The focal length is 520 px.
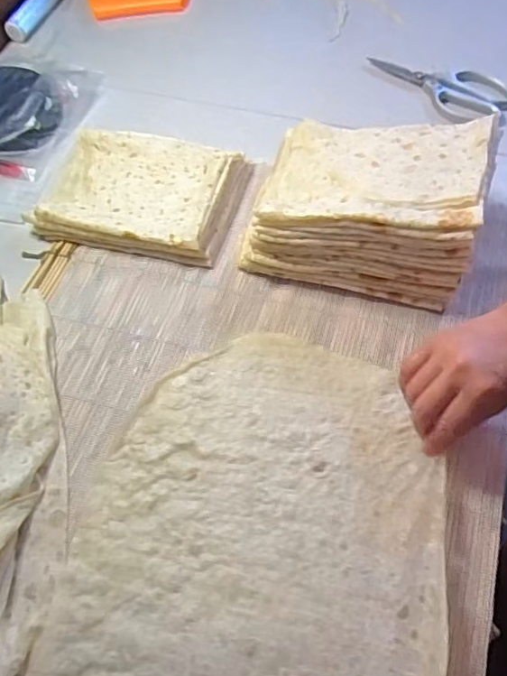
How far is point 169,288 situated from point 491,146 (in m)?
0.354

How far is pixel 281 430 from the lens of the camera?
1.600 feet

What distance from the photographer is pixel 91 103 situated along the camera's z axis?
2.390 ft

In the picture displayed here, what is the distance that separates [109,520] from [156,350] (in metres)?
0.169

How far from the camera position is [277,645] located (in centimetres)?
39.5

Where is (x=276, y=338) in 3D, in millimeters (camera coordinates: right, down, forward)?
(24, 1, 536)

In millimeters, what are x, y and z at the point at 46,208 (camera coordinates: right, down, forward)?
(-227, -141, 605)

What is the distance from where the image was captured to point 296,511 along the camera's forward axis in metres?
0.447

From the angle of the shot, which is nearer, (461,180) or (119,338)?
(461,180)

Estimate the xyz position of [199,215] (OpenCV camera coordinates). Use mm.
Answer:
(-57, -132, 579)

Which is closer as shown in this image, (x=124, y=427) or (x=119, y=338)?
(x=124, y=427)

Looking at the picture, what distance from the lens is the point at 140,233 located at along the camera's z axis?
58.1 centimetres

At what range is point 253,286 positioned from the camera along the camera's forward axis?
574mm

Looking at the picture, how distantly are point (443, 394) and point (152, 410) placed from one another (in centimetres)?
26.8

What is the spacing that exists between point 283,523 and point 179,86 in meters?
0.583

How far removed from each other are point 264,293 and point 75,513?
0.281 m

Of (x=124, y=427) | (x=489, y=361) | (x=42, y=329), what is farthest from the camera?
(x=42, y=329)

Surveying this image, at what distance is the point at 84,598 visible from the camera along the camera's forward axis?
0.431m

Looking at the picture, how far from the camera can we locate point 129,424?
503 mm

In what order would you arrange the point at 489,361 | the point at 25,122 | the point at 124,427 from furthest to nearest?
the point at 25,122 → the point at 124,427 → the point at 489,361

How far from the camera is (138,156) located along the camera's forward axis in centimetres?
64.3

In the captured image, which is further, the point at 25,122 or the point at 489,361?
the point at 25,122

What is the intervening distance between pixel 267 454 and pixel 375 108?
0.509 metres
